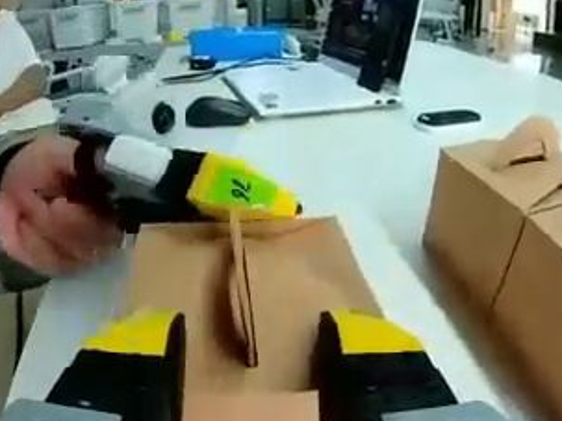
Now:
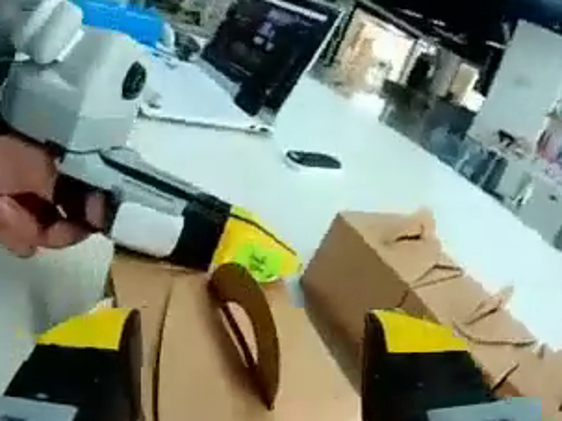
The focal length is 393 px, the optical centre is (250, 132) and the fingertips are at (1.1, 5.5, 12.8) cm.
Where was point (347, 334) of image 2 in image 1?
[469, 290]
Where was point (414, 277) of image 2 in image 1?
[531, 202]
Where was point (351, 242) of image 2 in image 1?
[456, 177]
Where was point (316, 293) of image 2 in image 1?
[437, 249]
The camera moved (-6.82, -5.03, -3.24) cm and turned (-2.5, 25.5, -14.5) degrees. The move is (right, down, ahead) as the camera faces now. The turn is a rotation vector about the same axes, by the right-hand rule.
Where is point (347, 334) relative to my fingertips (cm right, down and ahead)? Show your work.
Same point in image 1: (469, 290)
Lens distortion: too large to triangulate
Depth by eye ≈ 28.4 cm
Right of the camera ≈ 7.9 cm
Down from the camera ≈ 16.5 cm
From the fingertips = (right, down, depth) − fingertips = (7.9, 16.5, 28.4) − (1.1, 5.5, 12.8) = (6.8, 11.0, 15.6) cm
Would closing now pinch that exact spot? no
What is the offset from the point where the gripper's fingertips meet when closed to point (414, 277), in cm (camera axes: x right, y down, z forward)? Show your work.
Same point in image 1: (531, 202)
Lens distortion: too large to triangulate
Depth by eye ≈ 25.8 cm
Right of the camera ≈ 12.1 cm
Down from the camera ≈ 10.7 cm
From the fingertips = (right, down, depth) − fingertips = (12.1, 10.7, 25.8) − (1.1, 5.5, 12.8) = (11.0, 5.2, 13.0) cm
Would closing now pinch that exact spot? no
